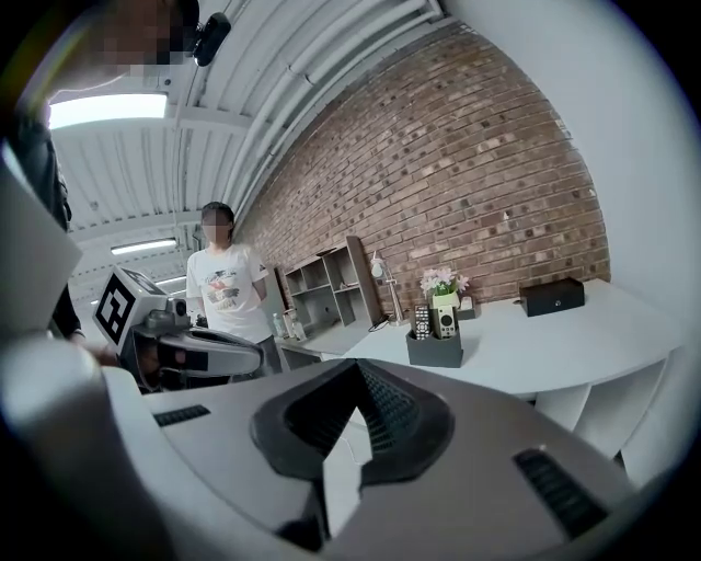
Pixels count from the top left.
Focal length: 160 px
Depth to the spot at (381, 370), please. ~8.9 cm.
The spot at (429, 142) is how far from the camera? ~71.0 cm.
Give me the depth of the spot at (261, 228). ~208.4 cm.
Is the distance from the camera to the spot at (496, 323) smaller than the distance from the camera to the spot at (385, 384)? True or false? False.
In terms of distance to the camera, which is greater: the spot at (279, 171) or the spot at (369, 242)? The spot at (279, 171).
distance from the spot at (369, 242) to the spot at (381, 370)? ~105.2 cm.
